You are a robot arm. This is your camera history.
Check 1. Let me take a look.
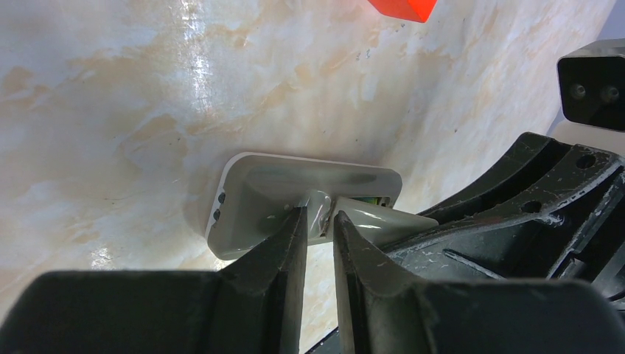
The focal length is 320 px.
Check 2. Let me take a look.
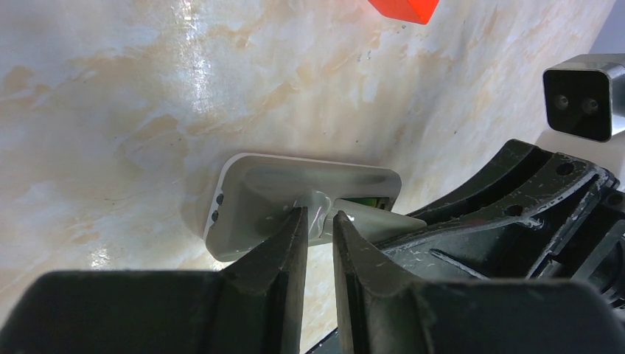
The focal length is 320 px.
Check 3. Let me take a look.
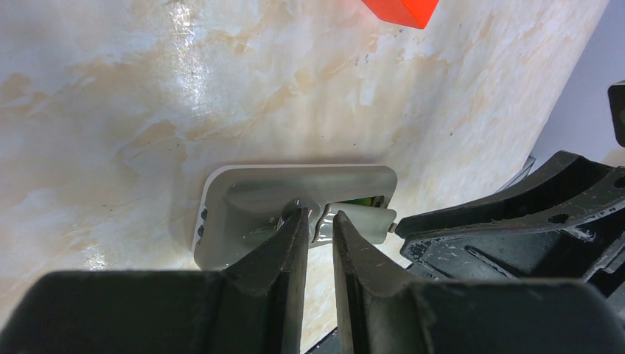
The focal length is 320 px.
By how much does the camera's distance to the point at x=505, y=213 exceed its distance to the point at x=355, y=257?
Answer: ~4.4 inches
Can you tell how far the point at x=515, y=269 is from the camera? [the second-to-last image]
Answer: ~6.7 inches
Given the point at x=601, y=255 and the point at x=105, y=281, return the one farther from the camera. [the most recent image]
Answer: The point at x=601, y=255
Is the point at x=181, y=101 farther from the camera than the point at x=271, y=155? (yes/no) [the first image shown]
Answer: No
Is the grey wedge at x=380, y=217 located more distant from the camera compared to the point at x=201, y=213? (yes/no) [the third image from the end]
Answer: Yes
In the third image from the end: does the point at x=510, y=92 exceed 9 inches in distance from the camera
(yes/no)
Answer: Yes
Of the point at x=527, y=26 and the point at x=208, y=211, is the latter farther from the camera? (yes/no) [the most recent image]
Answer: No
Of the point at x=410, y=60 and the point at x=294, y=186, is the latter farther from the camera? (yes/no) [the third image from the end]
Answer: No
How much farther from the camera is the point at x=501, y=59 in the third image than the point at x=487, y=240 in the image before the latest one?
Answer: 4.7 inches
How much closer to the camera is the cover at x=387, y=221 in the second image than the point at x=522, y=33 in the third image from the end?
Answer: 4.6 inches
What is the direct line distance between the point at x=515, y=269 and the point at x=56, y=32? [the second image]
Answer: ~8.4 inches
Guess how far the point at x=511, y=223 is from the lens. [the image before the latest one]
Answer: ~6.4 inches
